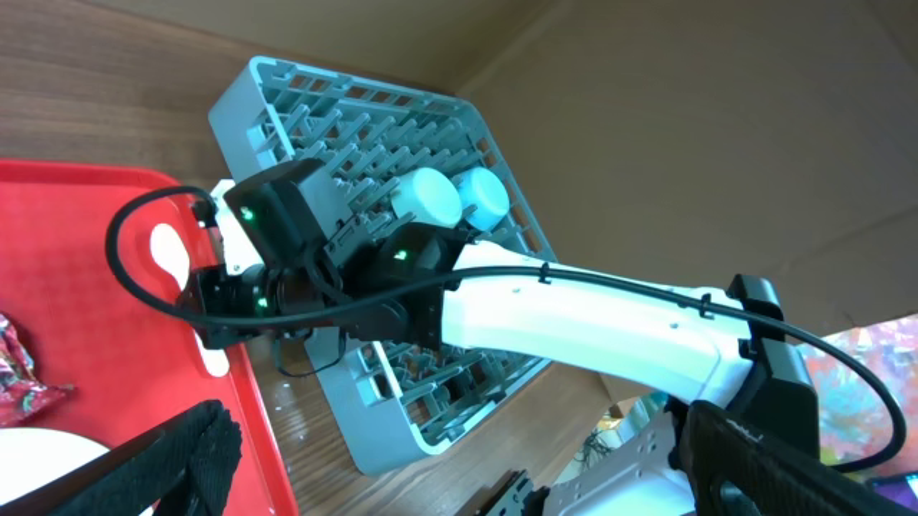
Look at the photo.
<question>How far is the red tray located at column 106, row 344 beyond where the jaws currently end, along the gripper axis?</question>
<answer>Around 9.6 inches to go.</answer>
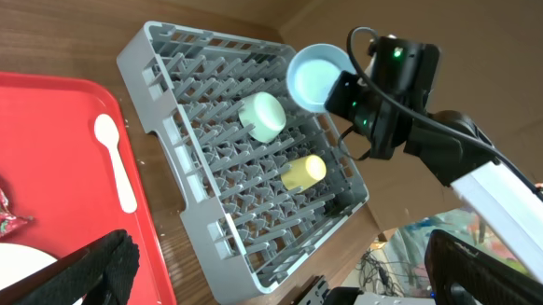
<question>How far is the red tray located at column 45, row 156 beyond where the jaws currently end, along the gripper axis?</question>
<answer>Around 11.0 inches to go.</answer>
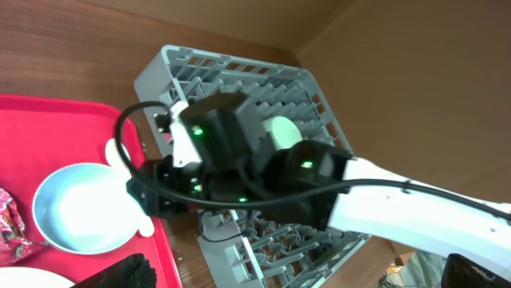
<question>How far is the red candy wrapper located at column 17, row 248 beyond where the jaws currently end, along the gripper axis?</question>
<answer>Around 7.1 inches to go.</answer>
